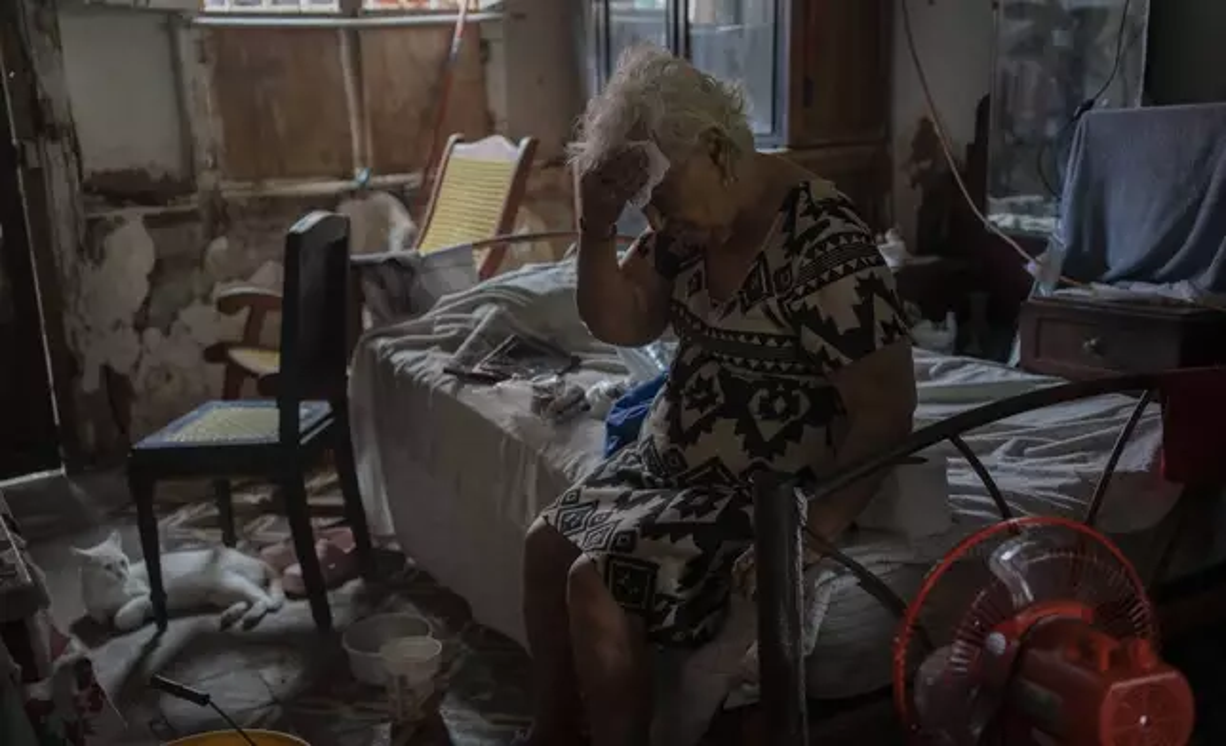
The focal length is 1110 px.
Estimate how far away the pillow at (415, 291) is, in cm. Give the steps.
Edge pixels: (361, 293), (477, 271)
Actual size ≈ 31.9 cm
Size in pixels = √((477 − 361)² + (293 − 271)²) = 118 px
Distance = focal length × actual size ÷ size in pixels = 1110 × 31.9 ÷ 118 = 300.1 cm
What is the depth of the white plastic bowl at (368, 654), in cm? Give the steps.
Edge pixels: (341, 635), (431, 635)
Actual size ≈ 17.6 cm
Size in pixels = 431 − 341 = 90 px
Distance = focal length × actual size ÷ size in pixels = 1110 × 17.6 ÷ 90 = 217.1 cm
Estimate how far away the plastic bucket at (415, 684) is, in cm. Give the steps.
Edge pixels: (411, 636), (411, 722)
Actual size ≈ 15.1 cm
Size in pixels = 722 − 636 = 86 px
Distance = focal length × actual size ÷ size in pixels = 1110 × 15.1 ÷ 86 = 194.9 cm
